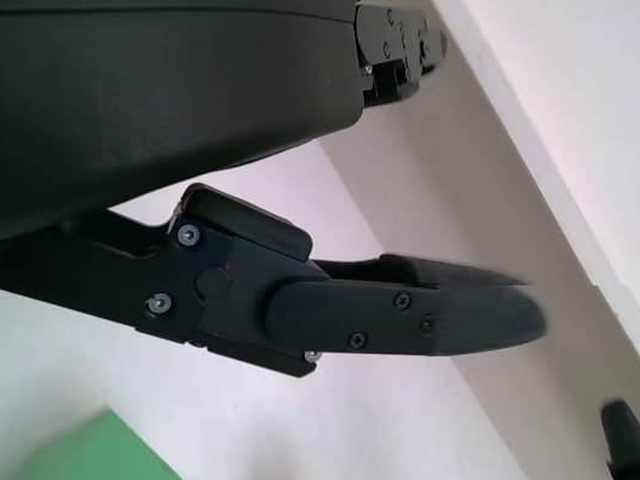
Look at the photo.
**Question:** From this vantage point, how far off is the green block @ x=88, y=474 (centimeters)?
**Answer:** The green block @ x=88, y=474 sits about 16.7 centimeters away.

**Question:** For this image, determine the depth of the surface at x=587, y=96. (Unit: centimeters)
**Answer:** Roughly 60.0 centimeters.

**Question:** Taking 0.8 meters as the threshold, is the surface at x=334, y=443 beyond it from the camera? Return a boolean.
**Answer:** False

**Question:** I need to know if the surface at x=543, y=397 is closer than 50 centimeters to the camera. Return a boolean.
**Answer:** False

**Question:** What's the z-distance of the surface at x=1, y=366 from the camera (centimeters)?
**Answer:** I'd say 21.8 centimeters.

